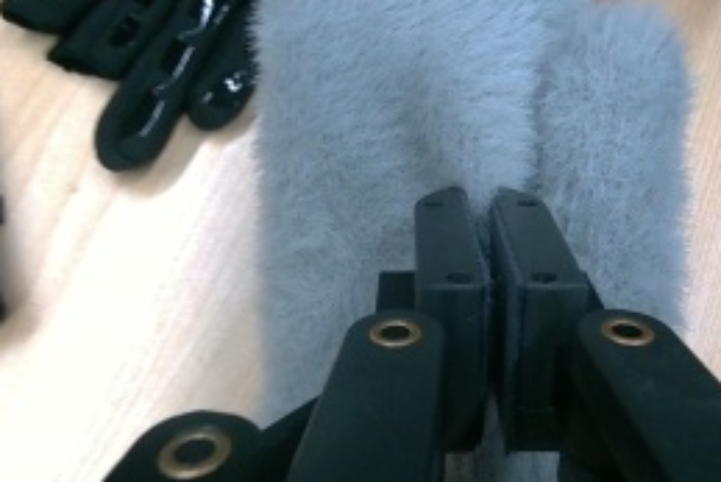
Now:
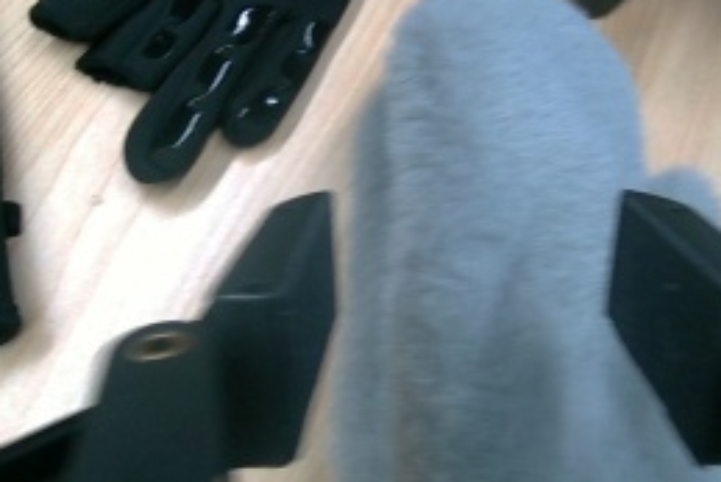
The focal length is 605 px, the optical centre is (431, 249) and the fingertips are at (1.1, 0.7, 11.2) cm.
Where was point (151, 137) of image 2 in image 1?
[119, 127]
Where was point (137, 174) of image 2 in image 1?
[108, 163]
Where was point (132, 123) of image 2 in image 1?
[102, 113]
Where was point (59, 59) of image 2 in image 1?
[32, 51]
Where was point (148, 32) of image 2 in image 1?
[114, 20]
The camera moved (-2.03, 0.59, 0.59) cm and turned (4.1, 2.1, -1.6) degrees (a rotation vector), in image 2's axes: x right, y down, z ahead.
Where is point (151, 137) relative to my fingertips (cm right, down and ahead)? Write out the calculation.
Same point in image 1: (119, 127)
Lens distortion: small
Corrected for the turn = (119, 127) rotated by (-4.1, -2.1, 1.6) degrees = (97, 161)
Shift in x = 97 - 151 = -54 px
Pixels from centre = 97 - 431 = -334 px
Depth = (focal length * move right - pixels from centre * move ahead) / shift = (605 * (-2.03) - (-334) * 0.59) / (-54) = (-1228.15 - (-197.06)) / (-54) = -1031.09 / (-54) = 19.1 cm
Right of the camera = (x - centre x) * depth / focal length = (151 - 431) * 19.1 / 605 = -8.8 cm
Down from the camera = (y - centre y) * depth / focal length = (137 - 249) * 19.1 / 605 = -3.5 cm
Offset = (right, down, depth) - fingertips = (-8.8, -3.5, 19.1) - (1.1, 0.7, 11.2) = (-9.9, -4.2, 7.9) cm
Is that point where the fingertips would close? no
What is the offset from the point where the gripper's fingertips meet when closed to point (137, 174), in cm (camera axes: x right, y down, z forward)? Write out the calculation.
Same point in image 1: (108, 163)
Lens distortion: small
Corrected for the turn = (108, 163) rotated by (-4.1, -2.1, 1.6) degrees = (84, 196)
Shift in x = 84 - 137 = -53 px
Pixels from centre = 84 - 431 = -347 px
Depth = (focal length * move right - pixels from centre * move ahead) / shift = (605 * (-2.03) - (-347) * 0.59) / (-53) = (-1228.15 - (-204.73)) / (-53) = -1023.42 / (-53) = 19.3 cm
Right of the camera = (x - centre x) * depth / focal length = (137 - 431) * 19.3 / 605 = -9.4 cm
Down from the camera = (y - centre y) * depth / focal length = (174 - 249) * 19.3 / 605 = -2.4 cm
Offset = (right, down, depth) - fingertips = (-9.4, -2.4, 19.3) - (1.1, 0.7, 11.2) = (-10.5, -3.1, 8.1) cm
Is that point where the fingertips would close? no
